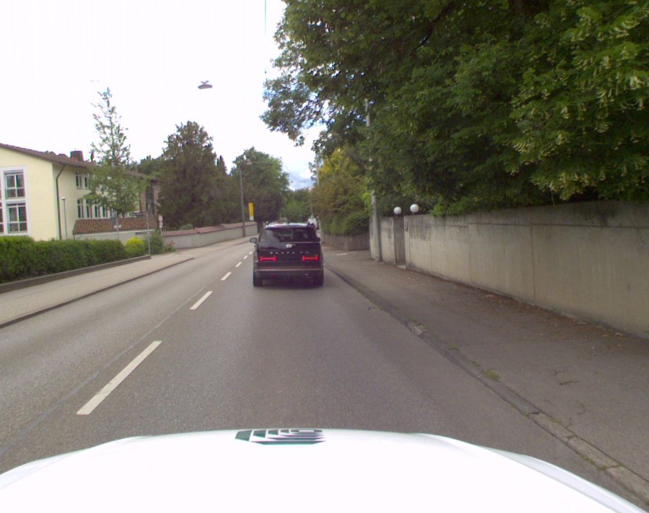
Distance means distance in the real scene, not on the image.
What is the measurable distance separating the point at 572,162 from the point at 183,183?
56109 millimetres

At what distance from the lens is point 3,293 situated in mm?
15204

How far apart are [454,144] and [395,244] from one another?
11227 mm

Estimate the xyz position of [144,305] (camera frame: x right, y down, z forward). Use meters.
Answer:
(-4.08, 1.08, 11.64)

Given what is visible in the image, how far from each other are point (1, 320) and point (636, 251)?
435 inches

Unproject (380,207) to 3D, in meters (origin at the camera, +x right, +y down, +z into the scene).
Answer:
(1.87, -1.73, 18.99)

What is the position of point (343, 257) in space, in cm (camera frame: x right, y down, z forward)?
(82, 1, 2696)

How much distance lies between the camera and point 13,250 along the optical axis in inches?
647

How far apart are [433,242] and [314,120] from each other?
13.2 metres

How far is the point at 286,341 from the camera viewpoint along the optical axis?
751cm

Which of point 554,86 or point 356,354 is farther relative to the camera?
point 356,354

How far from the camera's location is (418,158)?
27.5 feet

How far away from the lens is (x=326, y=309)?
419 inches

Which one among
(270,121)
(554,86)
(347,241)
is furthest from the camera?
(347,241)

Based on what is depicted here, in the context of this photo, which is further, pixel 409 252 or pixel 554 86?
pixel 409 252

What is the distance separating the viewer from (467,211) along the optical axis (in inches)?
437

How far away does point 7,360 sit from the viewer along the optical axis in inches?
267

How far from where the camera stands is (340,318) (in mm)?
9469

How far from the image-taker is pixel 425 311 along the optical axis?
935cm

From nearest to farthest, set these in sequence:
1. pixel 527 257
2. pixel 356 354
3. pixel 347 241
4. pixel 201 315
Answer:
pixel 356 354 → pixel 527 257 → pixel 201 315 → pixel 347 241

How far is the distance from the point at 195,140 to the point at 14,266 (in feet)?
146

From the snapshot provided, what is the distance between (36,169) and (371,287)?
41.0 meters

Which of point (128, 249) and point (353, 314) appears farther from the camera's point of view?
point (128, 249)
